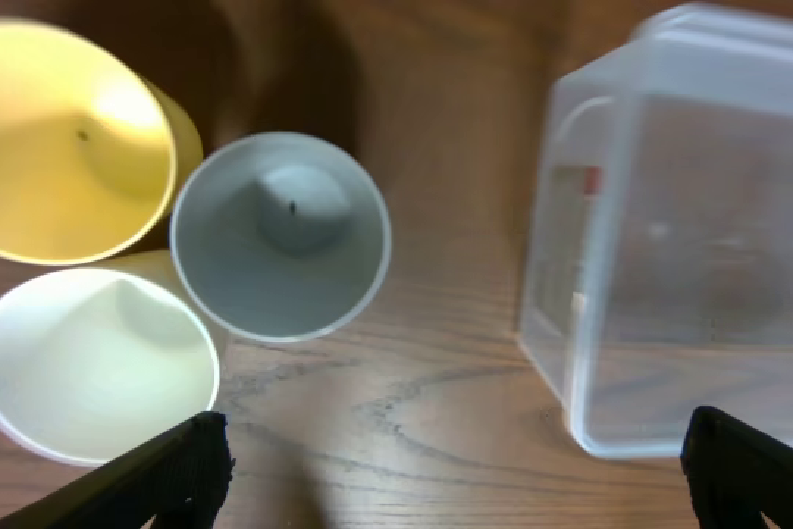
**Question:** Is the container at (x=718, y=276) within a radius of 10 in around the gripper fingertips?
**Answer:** No

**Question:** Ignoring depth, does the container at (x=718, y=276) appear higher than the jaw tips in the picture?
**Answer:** Yes.

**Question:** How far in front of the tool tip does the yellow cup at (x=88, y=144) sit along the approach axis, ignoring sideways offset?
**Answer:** Approximately 6.0 in.

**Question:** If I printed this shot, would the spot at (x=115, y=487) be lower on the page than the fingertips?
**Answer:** Yes.

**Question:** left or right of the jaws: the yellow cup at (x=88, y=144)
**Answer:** The answer is left.

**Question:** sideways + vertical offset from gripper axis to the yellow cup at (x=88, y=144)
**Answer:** The gripper should go 6.6 in left and 1.0 in up.

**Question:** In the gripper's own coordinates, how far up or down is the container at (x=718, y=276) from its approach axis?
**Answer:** The gripper's vertical error to the container at (x=718, y=276), expressed in its own frame, is 3.1 in down.

